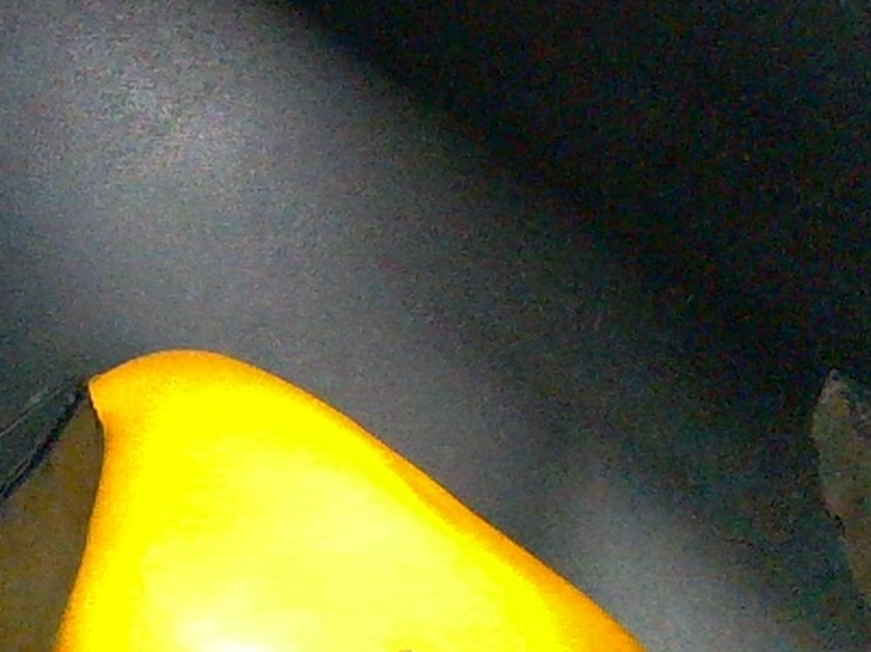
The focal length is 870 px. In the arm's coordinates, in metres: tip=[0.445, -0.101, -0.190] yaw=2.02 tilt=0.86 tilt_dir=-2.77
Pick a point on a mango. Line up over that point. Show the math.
Mango: pixel (306, 572)
Going straight down, the gripper lands at: (398, 435)
Offset right in the image ≈ -0.015 m
Offset up in the image ≈ -0.018 m
Image right, in the arm's axes = (cos(yaw), sin(yaw)) = (cos(2.02), sin(2.02)) = (-0.434, 0.901)
Image up, in the arm's axes = (-sin(yaw), cos(yaw)) = (-0.901, -0.434)
Move = offset right × image right + offset up × image up = -0.015 × (-0.434, 0.901) + (-0.018) × (-0.901, -0.434) = (0.023, -0.006) m
Goal = tip + move = (0.445, -0.101) + (0.023, -0.006) = (0.468, -0.107) m
Length of the move = √(0.023² + (-0.006)²) = 0.024 m
Lined up before moving (within 0.02 m)? 0.024 ≥ 0.02, so no
